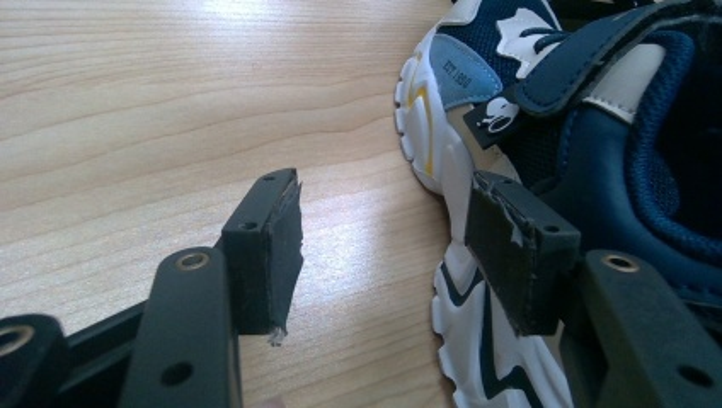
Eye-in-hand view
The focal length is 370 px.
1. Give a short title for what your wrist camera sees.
Gripper beside a blue-and-white shoe
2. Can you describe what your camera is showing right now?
Your open dark gripper is over a light wood-grain surface, with a navy, white and beige shoe on the right side of the view.
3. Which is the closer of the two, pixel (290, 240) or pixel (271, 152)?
pixel (290, 240)
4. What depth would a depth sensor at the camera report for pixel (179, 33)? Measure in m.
approximately 0.160 metres
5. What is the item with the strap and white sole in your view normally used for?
It is worn on a foot to protect and cushion it while walking.
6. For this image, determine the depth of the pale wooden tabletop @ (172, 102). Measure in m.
approximately 0.142 metres
